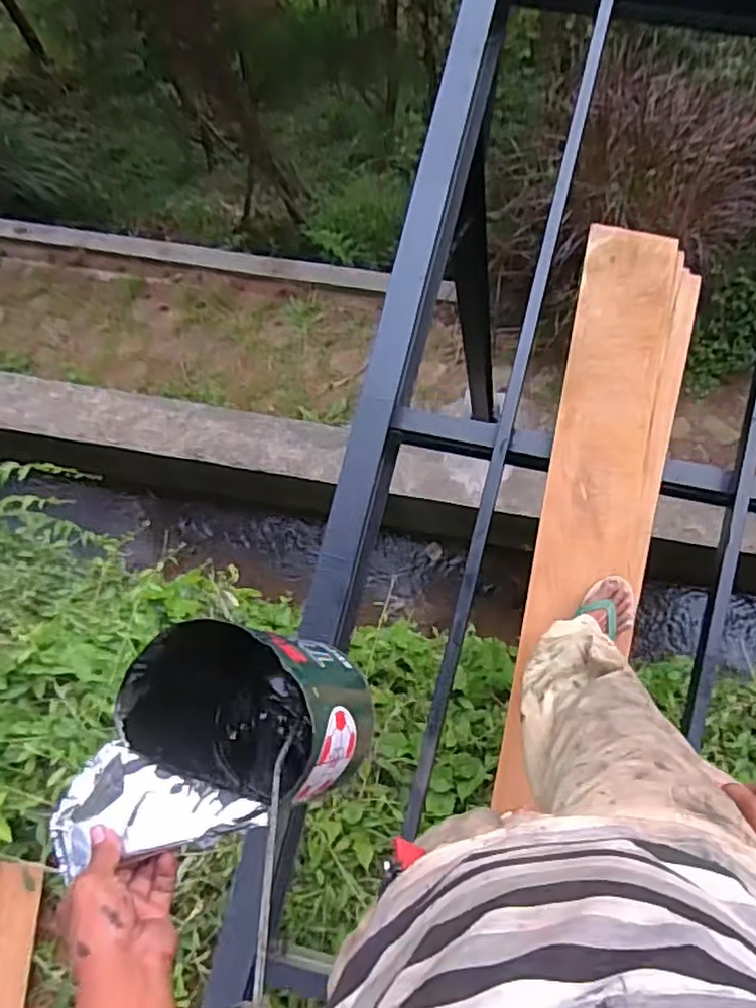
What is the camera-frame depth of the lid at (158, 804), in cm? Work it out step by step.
Edges: (53, 860), (266, 806)
Physical size parallel to the image plane ≈ 18.8 cm
Apparent size = √((266 − 53)² + (860 − 806)²) = 220 px
Focal length ≈ 670 px
Distance = focal length × physical size / apparent size = 670 × 18.8 / 220 = 57.3 cm
